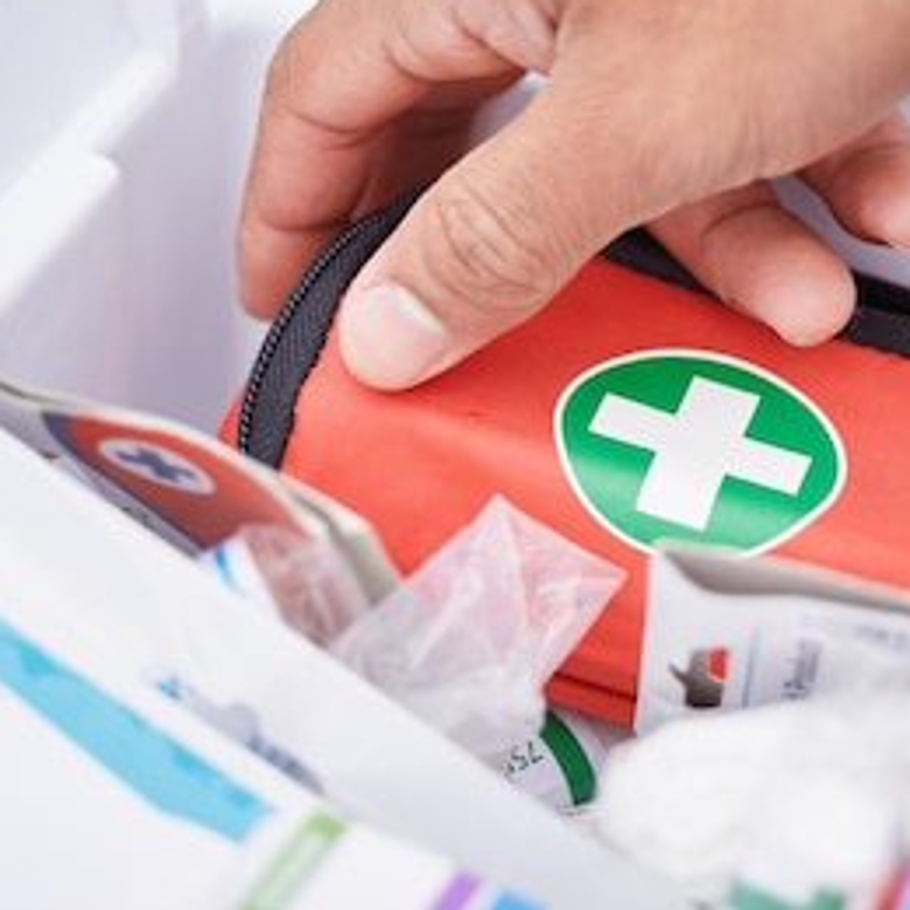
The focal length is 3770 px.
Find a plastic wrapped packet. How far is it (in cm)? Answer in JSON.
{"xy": [481, 628], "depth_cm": 55.0}
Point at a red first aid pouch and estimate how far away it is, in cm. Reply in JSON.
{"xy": [708, 442], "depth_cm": 57.6}
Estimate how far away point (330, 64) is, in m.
0.598
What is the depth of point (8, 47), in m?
0.612
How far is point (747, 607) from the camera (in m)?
0.523
